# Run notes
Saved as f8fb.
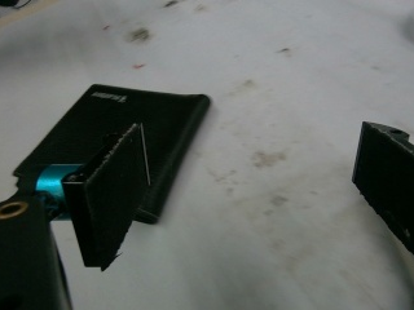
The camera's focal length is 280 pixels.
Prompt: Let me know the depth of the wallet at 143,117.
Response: Around 21.2 centimetres.

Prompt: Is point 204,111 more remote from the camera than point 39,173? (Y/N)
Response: Y.

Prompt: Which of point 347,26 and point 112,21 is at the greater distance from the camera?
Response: Point 112,21 lies farther out.

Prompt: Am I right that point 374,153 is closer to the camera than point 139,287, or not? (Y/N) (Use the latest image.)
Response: Y.

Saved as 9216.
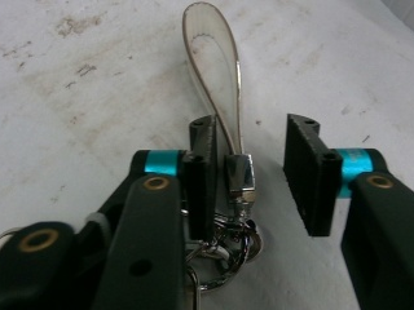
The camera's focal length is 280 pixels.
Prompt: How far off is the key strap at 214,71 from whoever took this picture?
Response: It's 12.4 centimetres away.

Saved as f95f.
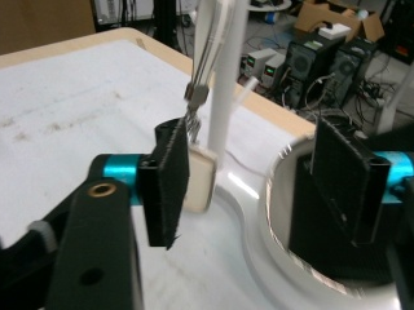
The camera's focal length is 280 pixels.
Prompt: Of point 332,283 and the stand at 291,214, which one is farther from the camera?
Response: It's the stand at 291,214.

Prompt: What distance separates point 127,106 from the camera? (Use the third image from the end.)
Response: 22.4 centimetres from the camera.

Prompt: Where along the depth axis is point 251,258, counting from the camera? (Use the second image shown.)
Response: The camera is 9.0 centimetres from point 251,258.

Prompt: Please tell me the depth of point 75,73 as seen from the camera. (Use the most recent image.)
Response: Estimated at 47.0 centimetres.

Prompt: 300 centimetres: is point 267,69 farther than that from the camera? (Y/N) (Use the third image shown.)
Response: N.

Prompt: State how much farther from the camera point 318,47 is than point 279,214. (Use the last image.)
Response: 116.4 centimetres farther.

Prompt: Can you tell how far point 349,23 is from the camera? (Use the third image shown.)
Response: Roughly 201.7 centimetres.

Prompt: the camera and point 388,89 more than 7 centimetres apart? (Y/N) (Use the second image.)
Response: Y.

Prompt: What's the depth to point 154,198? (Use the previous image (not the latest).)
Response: 6.6 centimetres, roughly.

